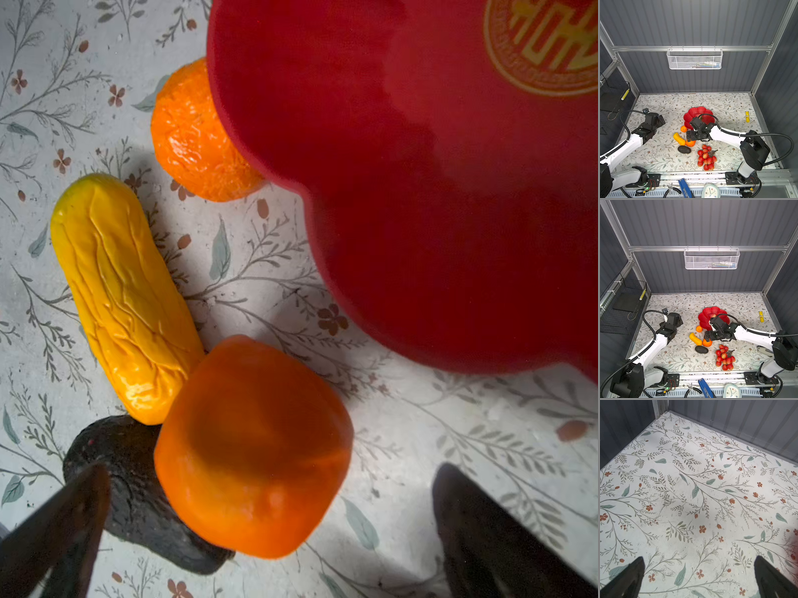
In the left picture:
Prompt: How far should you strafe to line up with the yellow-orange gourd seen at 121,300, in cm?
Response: 6.8 cm left

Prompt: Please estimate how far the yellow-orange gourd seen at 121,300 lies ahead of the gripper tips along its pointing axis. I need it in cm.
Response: approximately 7.6 cm

